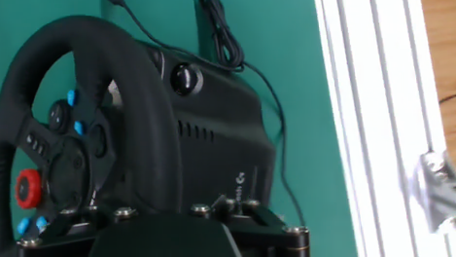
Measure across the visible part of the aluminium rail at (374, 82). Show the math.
True span ≈ 13.0 cm
Edge pixels: (331, 90), (433, 72)
Span in pixels = √((433 − 331)² + (90 − 72)²) = 104 px
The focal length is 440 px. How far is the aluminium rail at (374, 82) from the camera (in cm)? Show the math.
Depth = focal length × true span / span in pixels = 440 × 13.0 / 104 = 55.0 cm
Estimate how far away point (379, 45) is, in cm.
54.8
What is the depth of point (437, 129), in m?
0.55
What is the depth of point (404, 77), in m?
0.55
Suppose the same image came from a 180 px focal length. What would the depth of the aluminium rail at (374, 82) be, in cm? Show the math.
Depth = focal length × true span / span in pixels = 180 × 13.0 / 104 = 22.5 cm
